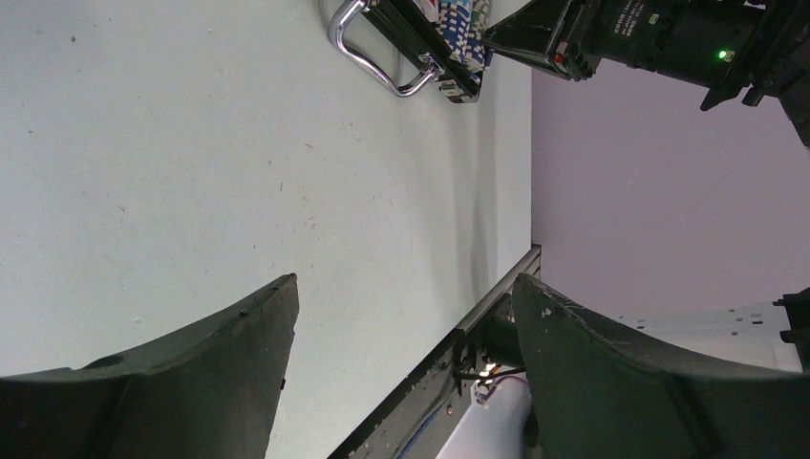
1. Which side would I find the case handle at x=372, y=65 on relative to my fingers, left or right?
left
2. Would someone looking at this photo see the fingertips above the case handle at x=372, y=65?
no
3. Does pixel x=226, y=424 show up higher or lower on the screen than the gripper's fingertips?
lower
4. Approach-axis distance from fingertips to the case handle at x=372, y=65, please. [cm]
22.4 cm
